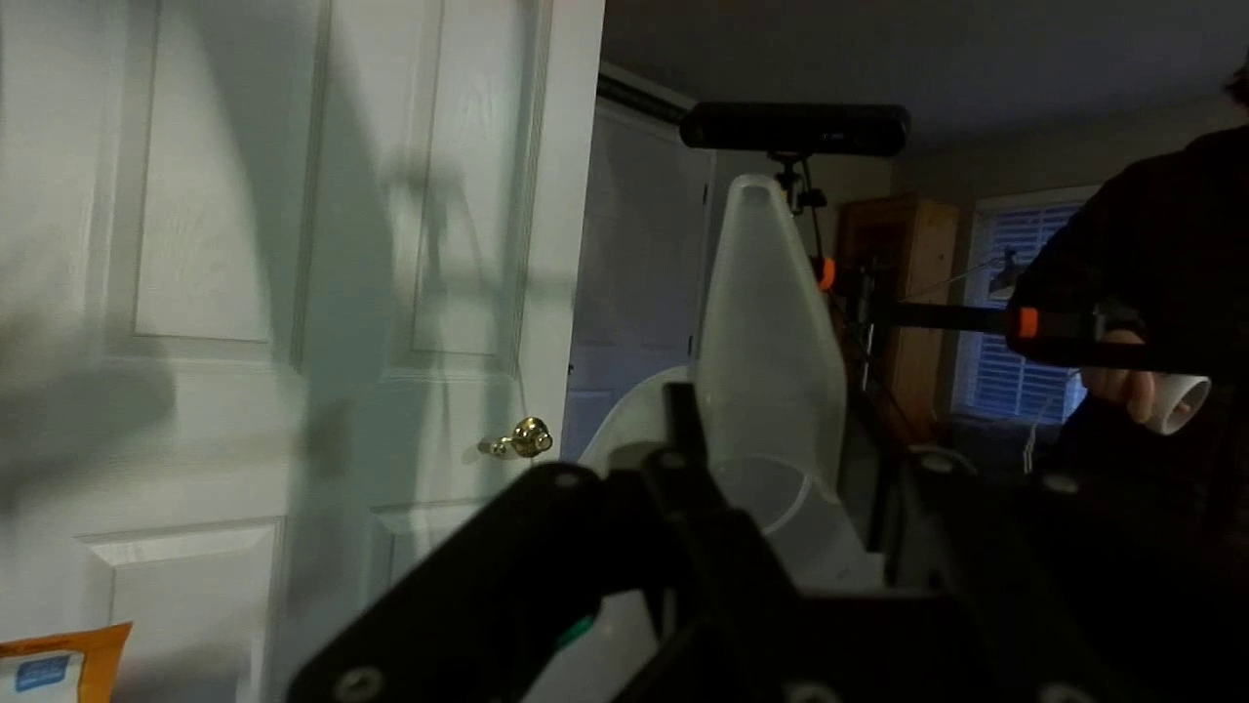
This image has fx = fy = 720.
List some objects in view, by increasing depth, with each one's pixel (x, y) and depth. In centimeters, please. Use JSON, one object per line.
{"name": "orange package", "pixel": [71, 667], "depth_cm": 35.1}
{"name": "white door", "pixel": [275, 283], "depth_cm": 91.6}
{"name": "window blind", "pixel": [992, 381], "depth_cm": 364.3}
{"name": "white door", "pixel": [640, 284], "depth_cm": 389.6}

